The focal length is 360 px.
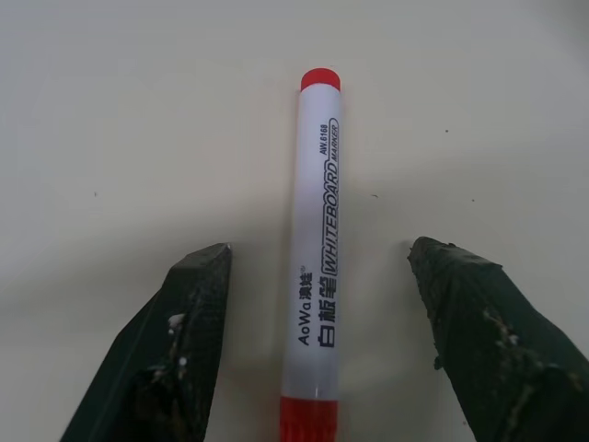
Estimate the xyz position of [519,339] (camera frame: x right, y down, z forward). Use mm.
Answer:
(38, 20, 60)

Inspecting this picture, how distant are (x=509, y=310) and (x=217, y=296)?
0.203 ft

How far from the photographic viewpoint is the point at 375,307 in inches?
4.10

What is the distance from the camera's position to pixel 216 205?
0.113m

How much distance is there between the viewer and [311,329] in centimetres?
9.0

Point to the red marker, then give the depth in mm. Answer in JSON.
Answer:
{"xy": [316, 259], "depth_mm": 96}

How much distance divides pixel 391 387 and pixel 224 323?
47 mm

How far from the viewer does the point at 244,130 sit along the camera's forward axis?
12.3 centimetres

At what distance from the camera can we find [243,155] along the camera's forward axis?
11.9cm

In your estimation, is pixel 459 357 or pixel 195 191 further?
pixel 195 191

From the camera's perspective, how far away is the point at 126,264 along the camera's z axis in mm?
105

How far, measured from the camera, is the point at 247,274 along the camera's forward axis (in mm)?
106

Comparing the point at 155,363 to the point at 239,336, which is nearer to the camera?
the point at 155,363

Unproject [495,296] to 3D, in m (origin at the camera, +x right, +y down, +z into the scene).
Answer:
(0.038, 0.014, 0.068)

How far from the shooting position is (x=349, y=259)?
110 mm

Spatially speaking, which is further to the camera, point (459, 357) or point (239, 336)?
point (239, 336)

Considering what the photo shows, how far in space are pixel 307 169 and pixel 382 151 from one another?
0.033m

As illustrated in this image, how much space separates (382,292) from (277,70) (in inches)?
3.44
